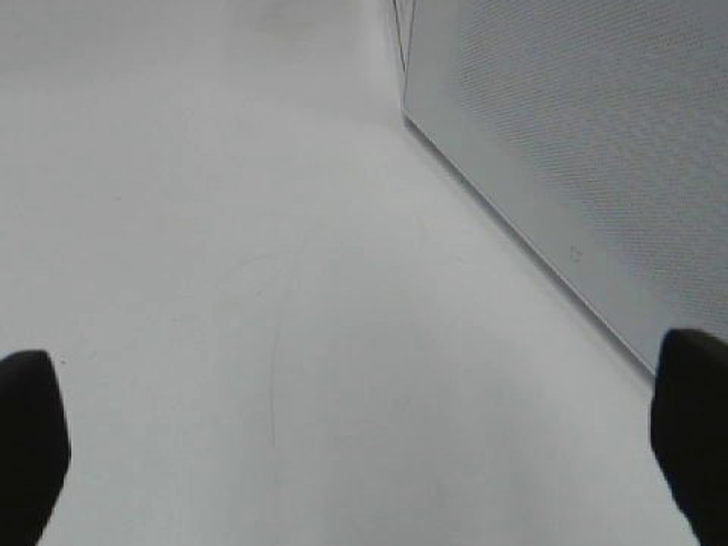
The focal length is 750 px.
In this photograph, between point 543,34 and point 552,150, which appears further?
point 552,150

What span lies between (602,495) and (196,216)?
0.296 meters

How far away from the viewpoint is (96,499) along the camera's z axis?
371mm

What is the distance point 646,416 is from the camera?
406 mm

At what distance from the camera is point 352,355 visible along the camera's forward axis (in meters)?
0.427

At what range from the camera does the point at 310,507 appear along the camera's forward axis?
37.0cm

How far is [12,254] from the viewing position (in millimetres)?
471

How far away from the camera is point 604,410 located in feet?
1.338

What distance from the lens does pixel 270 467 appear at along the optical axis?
0.383 m

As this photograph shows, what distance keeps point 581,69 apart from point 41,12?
493mm

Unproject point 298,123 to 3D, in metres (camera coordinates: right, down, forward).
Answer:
(-0.050, -0.112, 0.558)

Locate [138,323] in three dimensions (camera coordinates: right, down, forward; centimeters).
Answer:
(-13.1, 2.9, 43.9)

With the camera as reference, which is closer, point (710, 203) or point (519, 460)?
point (710, 203)

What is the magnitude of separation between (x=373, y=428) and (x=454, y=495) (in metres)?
0.053

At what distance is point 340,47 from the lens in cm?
62.1

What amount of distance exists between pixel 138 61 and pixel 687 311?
0.455 m

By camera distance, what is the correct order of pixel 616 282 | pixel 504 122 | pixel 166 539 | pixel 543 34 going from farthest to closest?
pixel 504 122 → pixel 616 282 → pixel 543 34 → pixel 166 539
